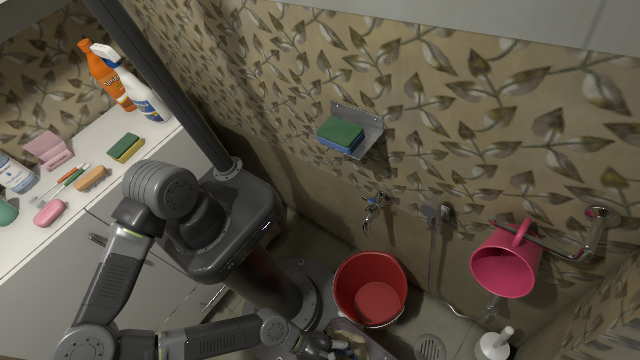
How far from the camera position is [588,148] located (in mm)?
467

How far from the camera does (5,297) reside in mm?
861

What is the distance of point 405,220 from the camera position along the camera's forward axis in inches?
40.52

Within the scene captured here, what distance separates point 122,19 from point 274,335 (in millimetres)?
716

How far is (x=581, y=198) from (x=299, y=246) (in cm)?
132.4

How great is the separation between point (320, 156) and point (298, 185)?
1.363 feet

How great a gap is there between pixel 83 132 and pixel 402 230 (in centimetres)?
118.4

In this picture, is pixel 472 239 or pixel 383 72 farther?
pixel 472 239

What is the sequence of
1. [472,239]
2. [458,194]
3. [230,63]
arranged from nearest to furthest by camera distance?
[458,194] < [472,239] < [230,63]

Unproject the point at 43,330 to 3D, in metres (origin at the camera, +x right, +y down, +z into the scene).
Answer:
(-0.821, 0.447, 0.972)

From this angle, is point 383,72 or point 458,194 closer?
point 383,72

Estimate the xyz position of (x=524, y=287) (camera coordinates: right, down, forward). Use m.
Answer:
(0.383, 0.202, 0.614)

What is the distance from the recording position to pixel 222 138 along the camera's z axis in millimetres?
1686

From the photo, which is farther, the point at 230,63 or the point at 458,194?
the point at 230,63

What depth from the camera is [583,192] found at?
52.7 cm

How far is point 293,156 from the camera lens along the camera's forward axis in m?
1.246

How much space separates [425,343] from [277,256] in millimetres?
795

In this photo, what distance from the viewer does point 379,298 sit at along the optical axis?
1.451 meters

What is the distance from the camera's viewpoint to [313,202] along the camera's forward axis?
1.521m

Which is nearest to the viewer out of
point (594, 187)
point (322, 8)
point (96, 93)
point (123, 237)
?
point (594, 187)

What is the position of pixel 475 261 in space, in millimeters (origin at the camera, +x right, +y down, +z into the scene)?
(313, 164, 660)

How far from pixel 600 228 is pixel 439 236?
18.27 inches

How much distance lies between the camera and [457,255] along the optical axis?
97.7 centimetres
